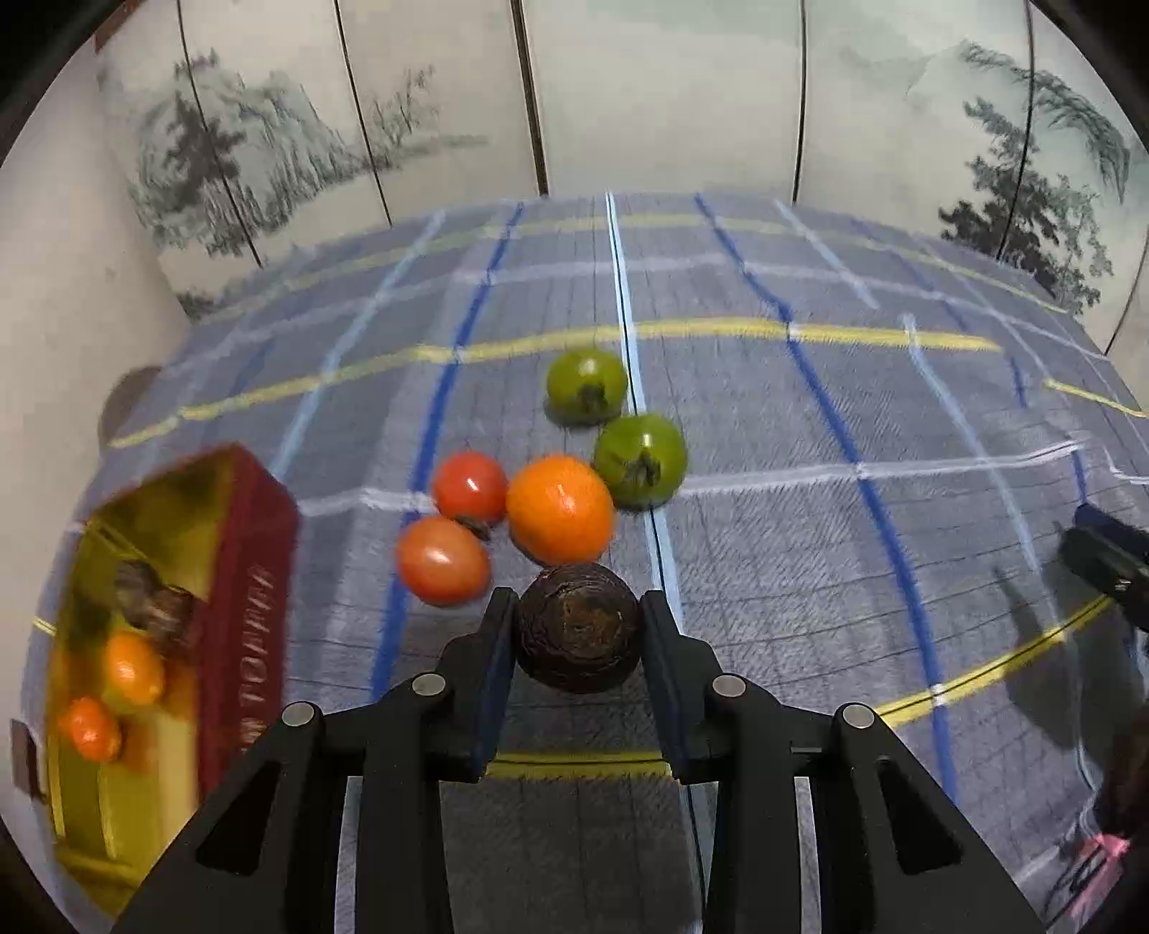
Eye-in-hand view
Determine whether the dark brown wrinkled fruit at pixel (580,621) is wider than 0.6 inches.
Answer:
yep
